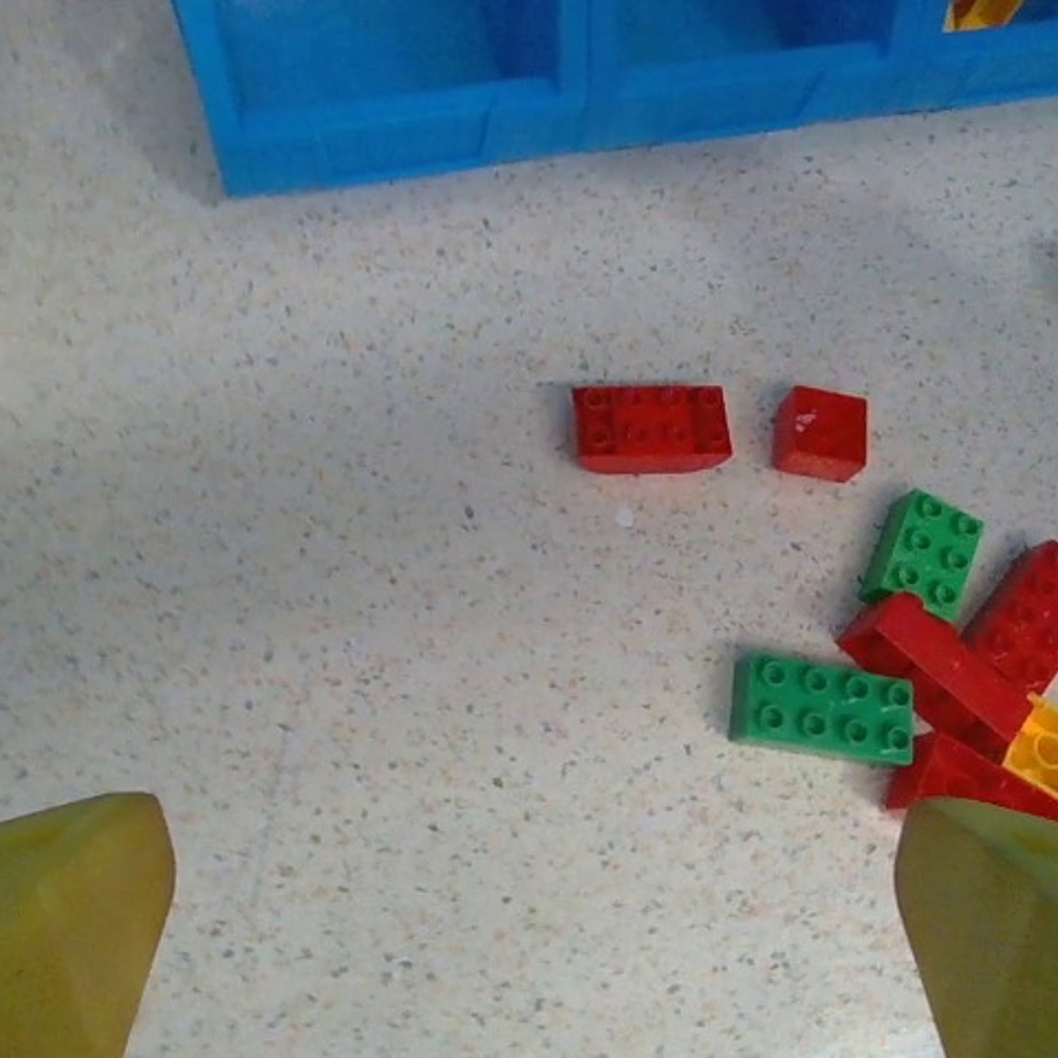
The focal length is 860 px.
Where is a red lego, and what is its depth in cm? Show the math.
Pixel: (633, 428)
Edge pixels: (576, 429), (728, 429)
Apparent size = 728 - 576 = 152 px
Real size ≈ 6.2 cm
Depth = focal length * real size / apparent size = 860 * 6.2 / 152 = 35.1 cm
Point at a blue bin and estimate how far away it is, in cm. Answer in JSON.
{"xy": [300, 109], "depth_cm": 33.3}
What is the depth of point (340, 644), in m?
0.324
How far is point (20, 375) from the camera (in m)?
0.345
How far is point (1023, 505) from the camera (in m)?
0.375
